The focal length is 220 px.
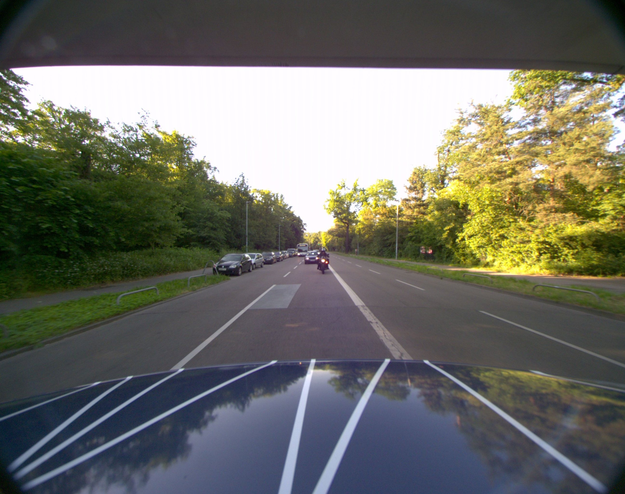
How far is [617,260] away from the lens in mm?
11843

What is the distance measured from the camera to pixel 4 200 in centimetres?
668

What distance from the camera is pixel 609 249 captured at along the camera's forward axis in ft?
40.0

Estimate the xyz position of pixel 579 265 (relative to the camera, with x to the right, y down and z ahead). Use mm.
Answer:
(14399, 896, 11908)

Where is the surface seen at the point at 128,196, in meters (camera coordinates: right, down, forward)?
(-8.65, -2.48, 10.23)

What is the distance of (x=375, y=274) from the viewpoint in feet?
50.9

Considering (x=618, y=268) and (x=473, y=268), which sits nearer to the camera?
(x=618, y=268)

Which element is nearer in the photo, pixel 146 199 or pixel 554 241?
pixel 146 199

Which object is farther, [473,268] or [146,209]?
[473,268]

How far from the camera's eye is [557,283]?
10694 mm

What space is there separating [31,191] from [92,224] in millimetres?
2090

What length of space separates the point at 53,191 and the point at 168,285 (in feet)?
18.0

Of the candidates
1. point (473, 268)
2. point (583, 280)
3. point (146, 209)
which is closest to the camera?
point (146, 209)

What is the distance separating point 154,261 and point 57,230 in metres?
7.25

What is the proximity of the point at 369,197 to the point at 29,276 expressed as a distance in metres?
62.5

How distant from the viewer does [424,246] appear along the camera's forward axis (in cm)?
2720

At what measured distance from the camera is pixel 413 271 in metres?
17.0

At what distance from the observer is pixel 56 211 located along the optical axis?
771 cm

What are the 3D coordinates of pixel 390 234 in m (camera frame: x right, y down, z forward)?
(13.18, -2.64, 37.64)

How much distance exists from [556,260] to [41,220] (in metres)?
24.4

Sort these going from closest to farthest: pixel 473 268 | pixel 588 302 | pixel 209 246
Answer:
pixel 588 302 → pixel 473 268 → pixel 209 246

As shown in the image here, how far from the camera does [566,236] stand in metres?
12.2

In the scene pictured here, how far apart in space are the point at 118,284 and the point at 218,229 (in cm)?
1504
